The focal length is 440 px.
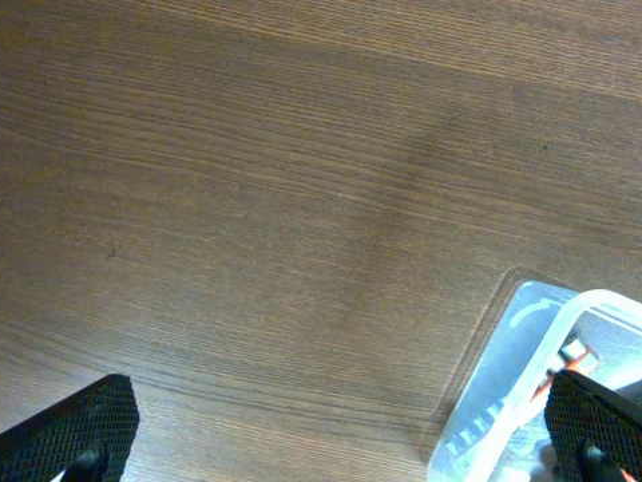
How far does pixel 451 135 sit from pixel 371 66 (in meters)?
0.074

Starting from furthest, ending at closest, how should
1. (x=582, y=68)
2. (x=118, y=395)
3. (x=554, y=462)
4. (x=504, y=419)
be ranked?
(x=554, y=462), (x=582, y=68), (x=504, y=419), (x=118, y=395)

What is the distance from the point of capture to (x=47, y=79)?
32.6 centimetres

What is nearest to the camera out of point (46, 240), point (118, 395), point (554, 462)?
point (118, 395)

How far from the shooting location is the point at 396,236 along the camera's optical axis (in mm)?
307

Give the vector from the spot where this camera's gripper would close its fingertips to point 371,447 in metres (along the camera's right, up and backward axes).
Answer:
(0.033, -0.120, -0.226)

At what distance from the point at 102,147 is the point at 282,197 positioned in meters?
0.138

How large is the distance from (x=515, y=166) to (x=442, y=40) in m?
0.100

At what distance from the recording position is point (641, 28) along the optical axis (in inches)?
10.94

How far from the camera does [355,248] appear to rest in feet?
1.019

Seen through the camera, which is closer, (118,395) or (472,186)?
(118,395)

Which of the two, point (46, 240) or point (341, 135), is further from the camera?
point (46, 240)

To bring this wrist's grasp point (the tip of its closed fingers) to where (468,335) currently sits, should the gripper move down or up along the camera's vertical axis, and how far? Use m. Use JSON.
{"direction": "down", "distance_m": 0.034}

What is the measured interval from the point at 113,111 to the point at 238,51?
10.2 cm

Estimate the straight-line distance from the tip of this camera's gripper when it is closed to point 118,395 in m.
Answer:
0.046

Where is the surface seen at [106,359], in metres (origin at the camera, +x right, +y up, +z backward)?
(-0.163, -0.090, -0.337)

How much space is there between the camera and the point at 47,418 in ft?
0.242

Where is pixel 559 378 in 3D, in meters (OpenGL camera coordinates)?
(0.051, -0.029, -0.089)

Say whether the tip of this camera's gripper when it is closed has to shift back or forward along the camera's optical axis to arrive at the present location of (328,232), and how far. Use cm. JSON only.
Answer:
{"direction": "forward", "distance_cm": 21.7}

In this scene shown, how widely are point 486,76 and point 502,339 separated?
184mm

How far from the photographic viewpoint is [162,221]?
32.4 cm

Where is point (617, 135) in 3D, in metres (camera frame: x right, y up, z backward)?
(0.204, 0.072, -0.285)

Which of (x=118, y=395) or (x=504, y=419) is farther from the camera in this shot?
(x=504, y=419)

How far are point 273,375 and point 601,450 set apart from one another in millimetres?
271

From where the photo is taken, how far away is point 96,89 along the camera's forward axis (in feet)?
1.057

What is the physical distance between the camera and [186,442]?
1.101ft

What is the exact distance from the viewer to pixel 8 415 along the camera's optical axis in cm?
35.0
